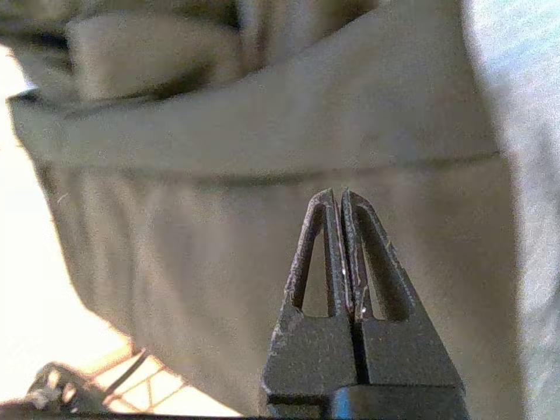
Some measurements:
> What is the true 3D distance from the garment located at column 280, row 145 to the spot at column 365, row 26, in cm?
approximately 6.0 centimetres
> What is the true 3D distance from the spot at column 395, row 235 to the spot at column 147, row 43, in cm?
approximately 17.1 centimetres
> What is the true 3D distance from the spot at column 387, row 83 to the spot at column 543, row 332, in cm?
approximately 14.9 centimetres
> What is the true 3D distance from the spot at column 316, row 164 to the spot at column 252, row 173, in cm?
approximately 3.9 centimetres
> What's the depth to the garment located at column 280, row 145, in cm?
approximately 17.0 centimetres
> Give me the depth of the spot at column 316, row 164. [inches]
approximately 6.4 inches
